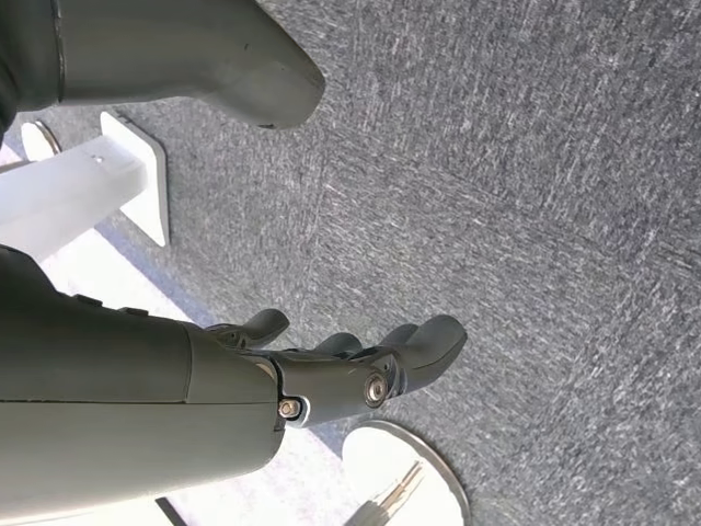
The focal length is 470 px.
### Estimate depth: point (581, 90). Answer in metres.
0.582 m

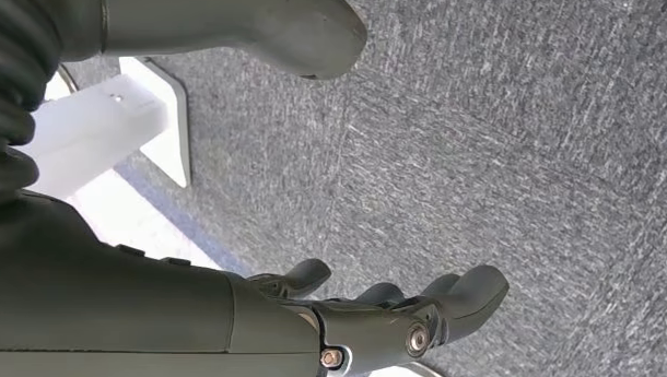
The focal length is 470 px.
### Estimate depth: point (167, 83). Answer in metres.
1.289 m

